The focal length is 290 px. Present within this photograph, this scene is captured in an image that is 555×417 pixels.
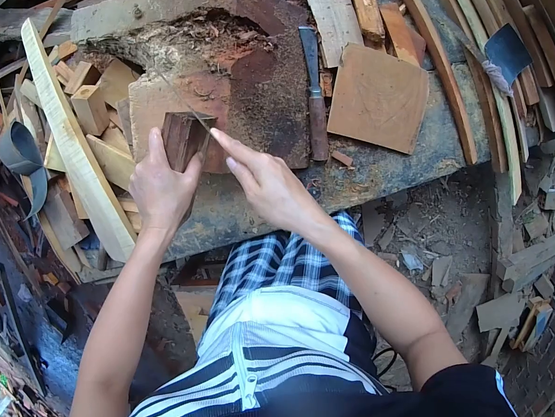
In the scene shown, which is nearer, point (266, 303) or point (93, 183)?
point (266, 303)

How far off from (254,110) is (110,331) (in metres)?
0.384

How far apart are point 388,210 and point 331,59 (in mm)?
885

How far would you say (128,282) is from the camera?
0.289m

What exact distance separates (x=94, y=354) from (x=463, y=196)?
1468 mm

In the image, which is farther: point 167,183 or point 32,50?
point 32,50

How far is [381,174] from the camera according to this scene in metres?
0.589

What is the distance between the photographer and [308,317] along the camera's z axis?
0.359 metres

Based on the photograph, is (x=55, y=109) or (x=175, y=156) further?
(x=55, y=109)

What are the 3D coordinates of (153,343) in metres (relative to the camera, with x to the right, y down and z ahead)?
(-0.827, 0.934, 1.687)

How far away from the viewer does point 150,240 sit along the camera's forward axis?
1.033 feet

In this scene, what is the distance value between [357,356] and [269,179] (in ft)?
0.784

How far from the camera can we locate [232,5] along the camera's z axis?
1.159ft

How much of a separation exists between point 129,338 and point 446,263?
1.482 m

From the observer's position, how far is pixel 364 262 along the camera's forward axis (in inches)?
11.66

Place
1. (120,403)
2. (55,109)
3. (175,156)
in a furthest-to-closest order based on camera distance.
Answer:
(55,109)
(175,156)
(120,403)

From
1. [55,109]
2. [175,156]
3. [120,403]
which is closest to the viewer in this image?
[120,403]

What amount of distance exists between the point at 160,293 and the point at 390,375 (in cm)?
139.8

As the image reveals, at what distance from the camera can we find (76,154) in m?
0.513

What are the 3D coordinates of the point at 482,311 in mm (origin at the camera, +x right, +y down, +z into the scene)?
(1208, 554, 1262)

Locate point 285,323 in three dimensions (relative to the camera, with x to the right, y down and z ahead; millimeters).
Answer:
(14, 149, 356)

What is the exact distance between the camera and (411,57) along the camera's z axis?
0.469m

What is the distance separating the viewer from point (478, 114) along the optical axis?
20.37 inches
